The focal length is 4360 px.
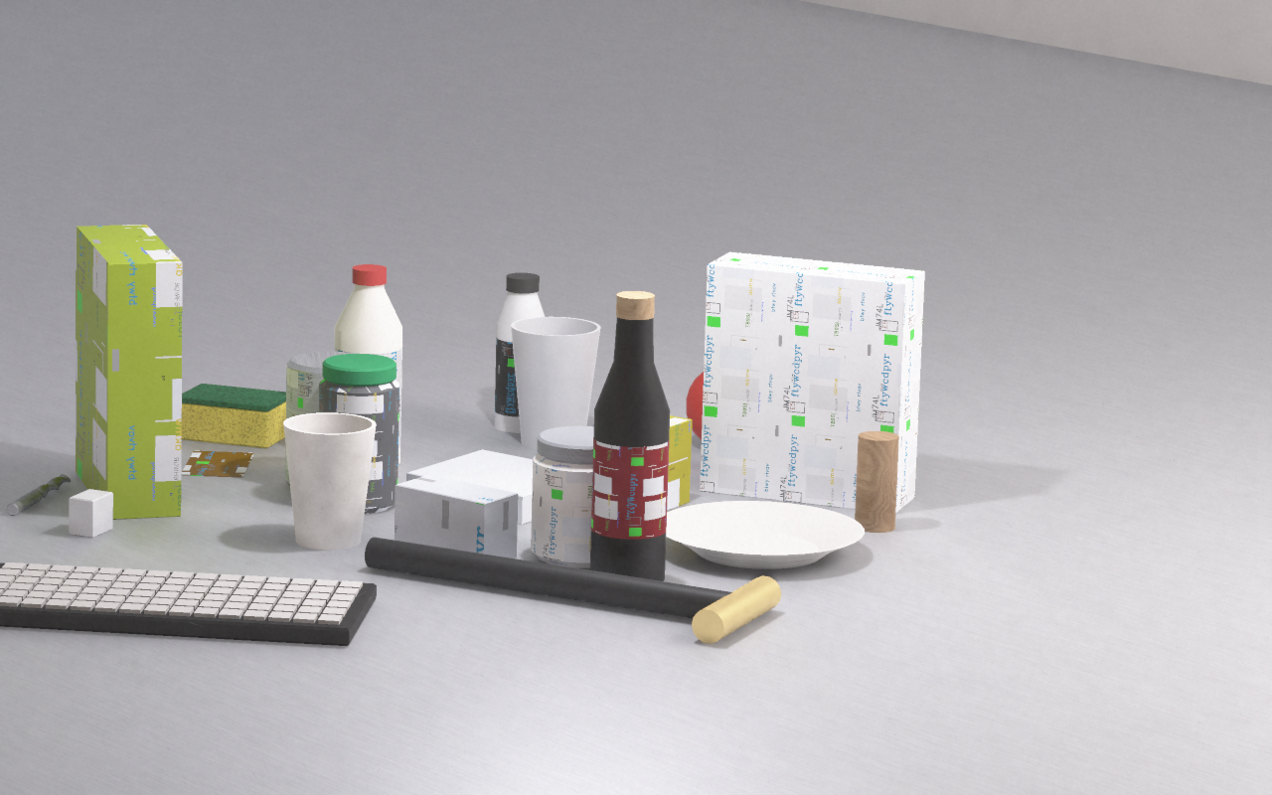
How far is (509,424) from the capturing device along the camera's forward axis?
12.946 ft

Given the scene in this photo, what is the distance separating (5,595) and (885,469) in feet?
2.50

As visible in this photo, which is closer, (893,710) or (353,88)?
(893,710)

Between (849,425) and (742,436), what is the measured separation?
0.316 feet

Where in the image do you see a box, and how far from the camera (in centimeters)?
(807, 376), 370.3 centimeters

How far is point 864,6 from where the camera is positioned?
6.64 meters

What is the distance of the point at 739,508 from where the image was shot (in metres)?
3.64

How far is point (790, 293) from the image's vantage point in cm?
369.3

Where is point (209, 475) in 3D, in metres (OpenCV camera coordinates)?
(-0.368, 0.067, 3.760)

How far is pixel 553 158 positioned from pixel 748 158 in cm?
24.4

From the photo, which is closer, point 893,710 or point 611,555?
point 893,710

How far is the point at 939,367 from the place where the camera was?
426.1cm

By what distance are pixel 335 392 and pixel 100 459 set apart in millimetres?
204

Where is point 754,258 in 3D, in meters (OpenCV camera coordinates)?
(0.102, -0.119, 3.740)

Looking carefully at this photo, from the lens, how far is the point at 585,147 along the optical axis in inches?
212.98

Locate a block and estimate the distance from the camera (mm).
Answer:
(90, 513), 3548 mm

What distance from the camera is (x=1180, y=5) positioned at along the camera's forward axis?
6162mm

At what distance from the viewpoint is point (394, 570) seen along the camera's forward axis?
347.2 cm

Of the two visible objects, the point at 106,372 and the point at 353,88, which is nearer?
the point at 106,372
